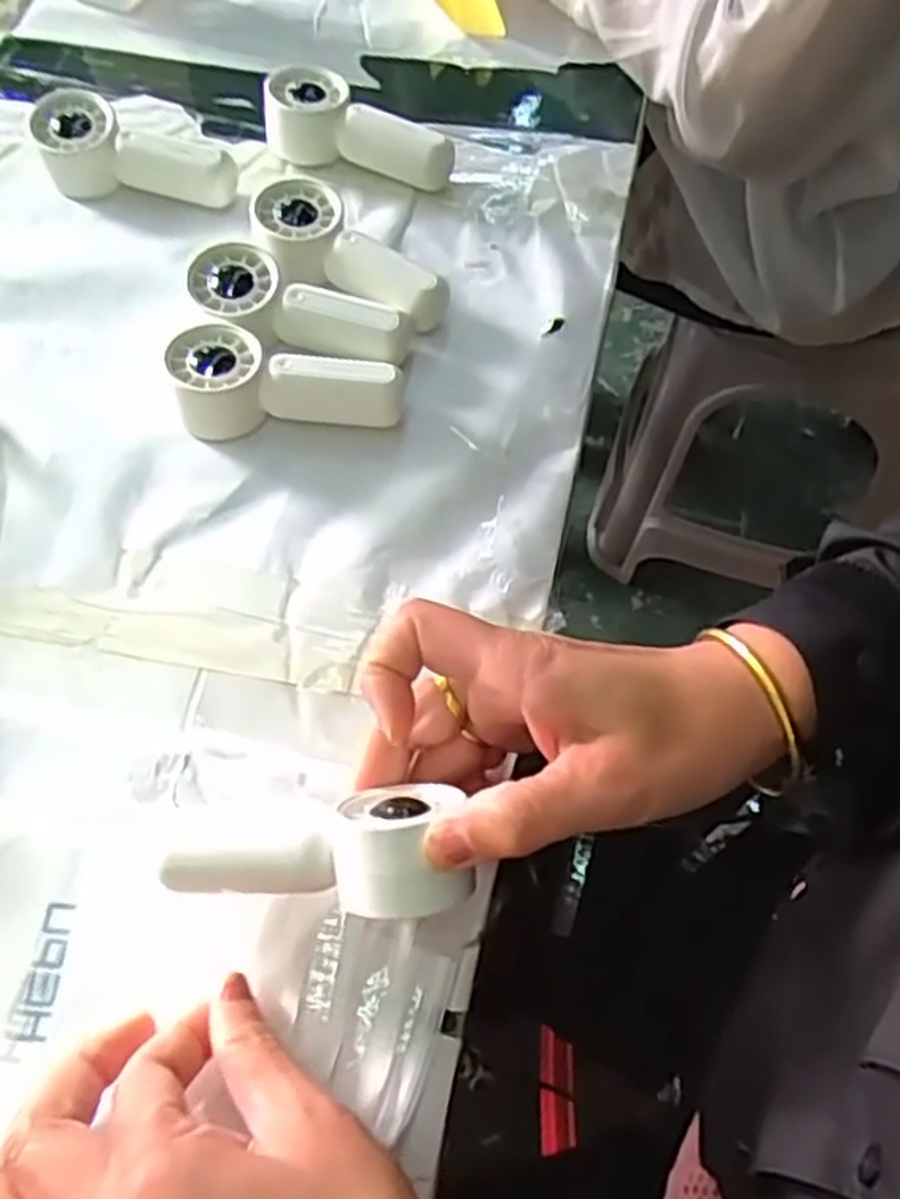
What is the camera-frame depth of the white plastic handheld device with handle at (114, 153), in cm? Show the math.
Edge pixels: (35, 147), (233, 159)
True size across the view ≈ 10.9 cm
Apparent size = sqrt((233 - 35)^2 + (159 - 147)^2) = 198 px
Focal length ≈ 930 px
Depth = focal length * true size / apparent size = 930 * 10.9 / 198 = 51.2 cm
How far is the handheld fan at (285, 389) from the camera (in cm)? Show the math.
Edge pixels: (172, 386), (399, 368)
True size across the view ≈ 10.9 cm
Apparent size = sqrt((399 - 172)^2 + (386 - 368)^2) = 228 px
Depth = focal length * true size / apparent size = 930 * 10.9 / 228 = 44.5 cm
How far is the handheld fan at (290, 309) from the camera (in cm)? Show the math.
Edge pixels: (190, 262), (403, 359)
True size across the view ≈ 11.6 cm
Apparent size = sqrt((403 - 190)^2 + (359 - 262)^2) = 234 px
Depth = focal length * true size / apparent size = 930 * 11.6 / 234 = 46.1 cm
